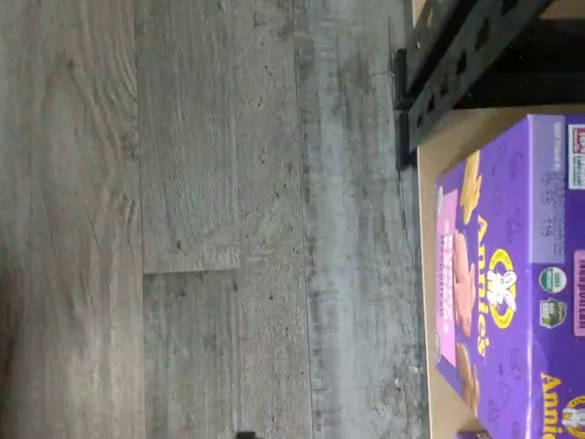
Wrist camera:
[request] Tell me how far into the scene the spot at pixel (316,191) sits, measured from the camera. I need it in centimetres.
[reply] It's 48.5 cm away.
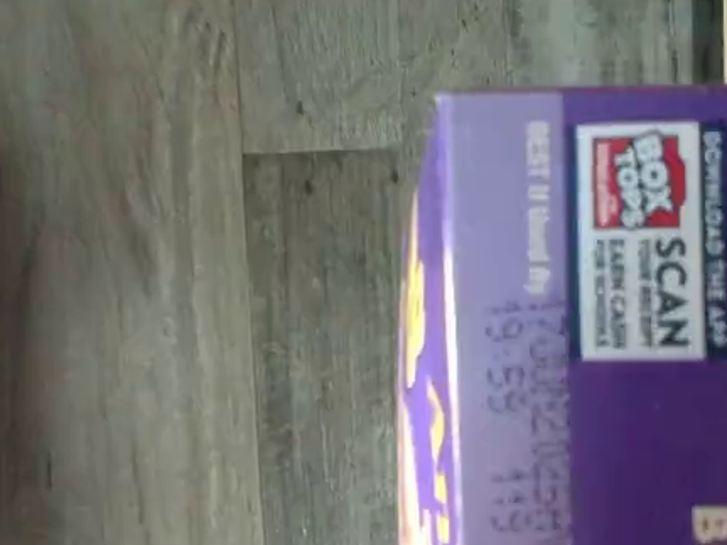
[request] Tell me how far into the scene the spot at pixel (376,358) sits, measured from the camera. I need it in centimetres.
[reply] It's 53.7 cm away.
